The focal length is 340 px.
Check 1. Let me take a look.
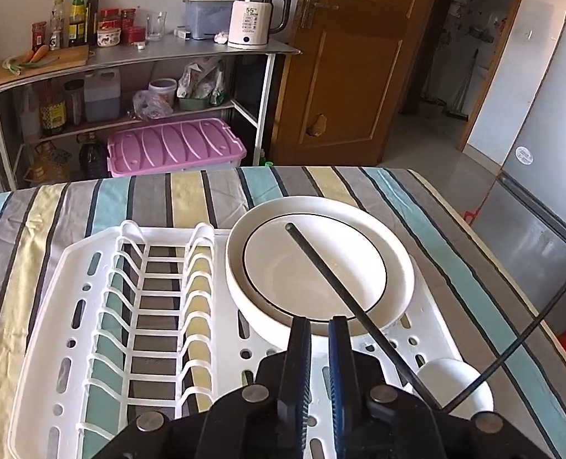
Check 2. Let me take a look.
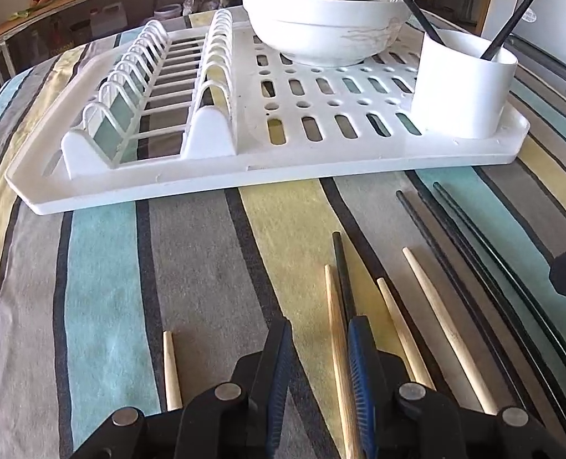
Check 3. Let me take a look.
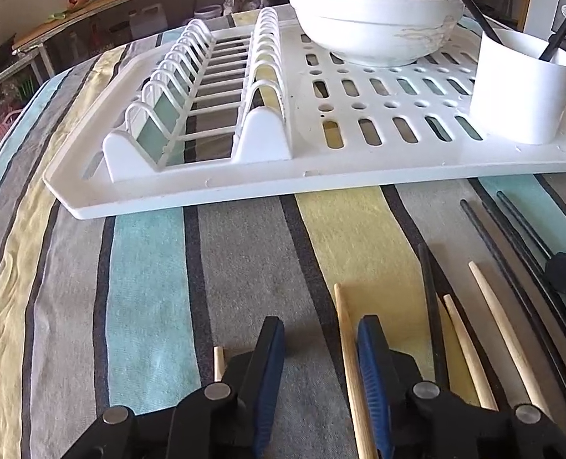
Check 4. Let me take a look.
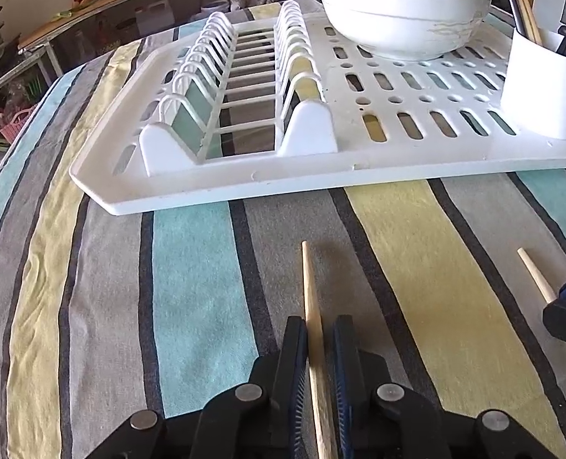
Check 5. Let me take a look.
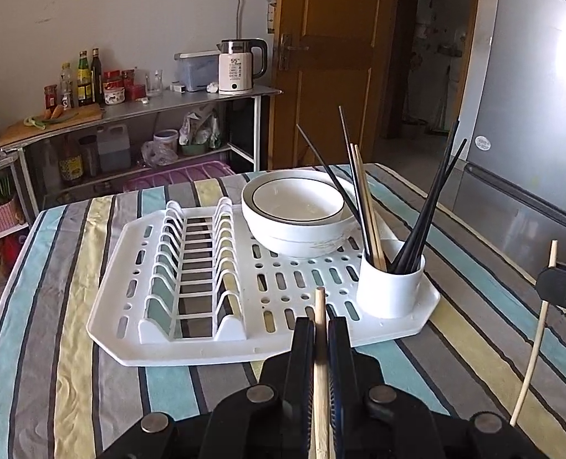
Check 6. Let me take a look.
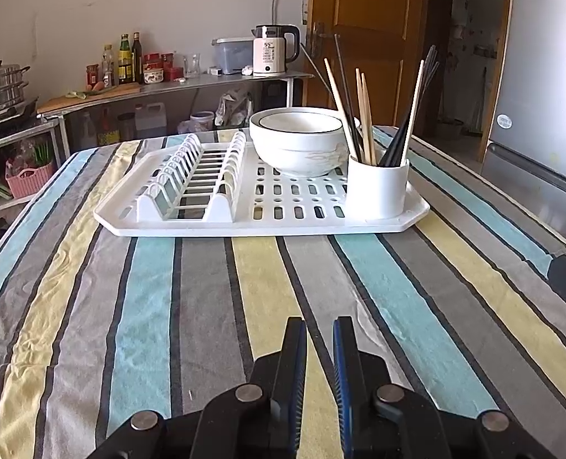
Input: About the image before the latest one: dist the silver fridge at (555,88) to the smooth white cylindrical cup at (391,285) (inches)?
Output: Around 35.0 inches.
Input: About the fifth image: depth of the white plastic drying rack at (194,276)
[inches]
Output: That's 16.0 inches.
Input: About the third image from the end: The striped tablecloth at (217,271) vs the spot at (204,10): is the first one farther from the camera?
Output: No
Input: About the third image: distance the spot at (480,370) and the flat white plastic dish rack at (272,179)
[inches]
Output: Roughly 5.1 inches in a straight line.
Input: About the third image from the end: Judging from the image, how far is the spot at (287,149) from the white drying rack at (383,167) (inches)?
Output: I get 2.0 inches.
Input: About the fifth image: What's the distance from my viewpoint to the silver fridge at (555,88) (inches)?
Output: Maybe 26.9 inches.
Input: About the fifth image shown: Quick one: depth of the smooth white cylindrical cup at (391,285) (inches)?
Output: That's 12.7 inches.
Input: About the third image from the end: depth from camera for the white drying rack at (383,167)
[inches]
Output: Its depth is about 6.4 inches.
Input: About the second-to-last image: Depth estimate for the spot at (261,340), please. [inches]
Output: Looks like 12.7 inches.
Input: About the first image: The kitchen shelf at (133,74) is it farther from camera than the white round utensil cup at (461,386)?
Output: Yes
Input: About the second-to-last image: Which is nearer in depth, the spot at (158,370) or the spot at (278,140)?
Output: The spot at (158,370) is the nearer one.
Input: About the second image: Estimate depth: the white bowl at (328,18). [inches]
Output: Somewhere near 8.5 inches.
